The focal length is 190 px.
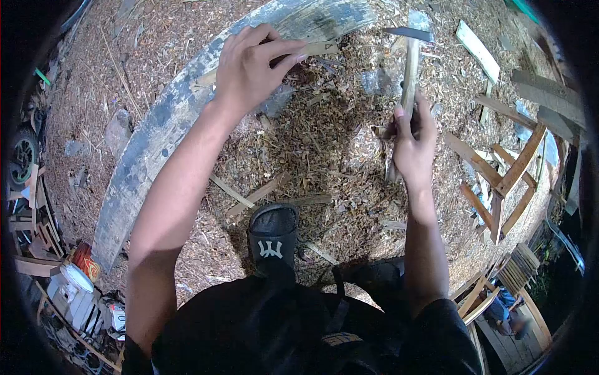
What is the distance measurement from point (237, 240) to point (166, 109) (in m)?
0.354

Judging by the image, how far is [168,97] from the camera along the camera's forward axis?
0.752 feet

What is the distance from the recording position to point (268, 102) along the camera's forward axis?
325mm

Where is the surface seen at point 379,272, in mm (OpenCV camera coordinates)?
(228, 233, 497)

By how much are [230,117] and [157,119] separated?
0.542ft

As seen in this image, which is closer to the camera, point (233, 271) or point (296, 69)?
point (296, 69)

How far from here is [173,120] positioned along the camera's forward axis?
25.0 cm

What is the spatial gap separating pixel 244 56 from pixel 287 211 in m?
0.308

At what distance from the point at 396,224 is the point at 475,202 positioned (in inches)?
11.10

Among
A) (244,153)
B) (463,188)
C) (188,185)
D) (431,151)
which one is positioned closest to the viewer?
(188,185)

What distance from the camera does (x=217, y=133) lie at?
0.710 feet

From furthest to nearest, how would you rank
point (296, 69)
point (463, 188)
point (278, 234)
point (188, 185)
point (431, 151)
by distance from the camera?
point (463, 188), point (278, 234), point (296, 69), point (431, 151), point (188, 185)

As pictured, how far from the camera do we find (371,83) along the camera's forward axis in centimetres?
32.1

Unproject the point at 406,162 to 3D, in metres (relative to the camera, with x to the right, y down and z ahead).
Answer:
(0.146, -0.043, 0.239)

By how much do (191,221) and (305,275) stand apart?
0.412 meters

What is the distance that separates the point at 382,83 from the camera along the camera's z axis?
32.2 centimetres

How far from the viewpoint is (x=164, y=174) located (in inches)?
7.50

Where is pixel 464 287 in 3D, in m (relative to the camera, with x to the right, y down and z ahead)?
(1.158, 0.669, 0.865)

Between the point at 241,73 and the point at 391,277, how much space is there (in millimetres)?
585

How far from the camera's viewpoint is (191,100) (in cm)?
24.1

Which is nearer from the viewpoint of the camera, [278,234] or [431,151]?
[431,151]

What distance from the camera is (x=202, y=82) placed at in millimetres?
225

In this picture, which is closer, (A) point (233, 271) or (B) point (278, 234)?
(B) point (278, 234)
